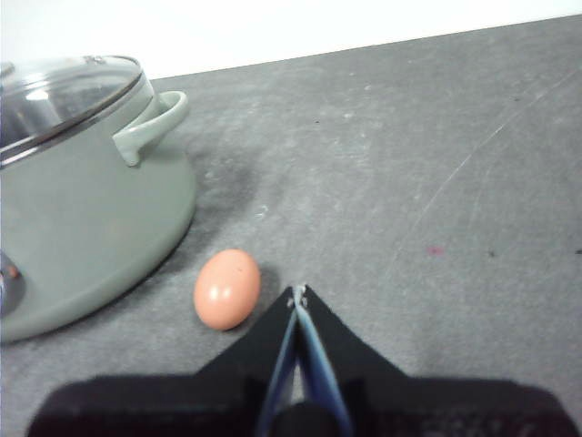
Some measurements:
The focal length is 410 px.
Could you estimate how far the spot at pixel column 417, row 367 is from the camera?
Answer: Approximately 22.8 centimeters.
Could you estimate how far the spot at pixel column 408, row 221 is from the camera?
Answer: Approximately 32.5 centimeters.
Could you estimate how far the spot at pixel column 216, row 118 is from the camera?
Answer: Approximately 59.2 centimeters.
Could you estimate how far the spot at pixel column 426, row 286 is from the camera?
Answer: Approximately 27.1 centimeters.
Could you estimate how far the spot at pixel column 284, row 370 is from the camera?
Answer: Approximately 9.7 centimeters.
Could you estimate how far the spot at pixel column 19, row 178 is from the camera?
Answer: Approximately 23.8 centimeters.
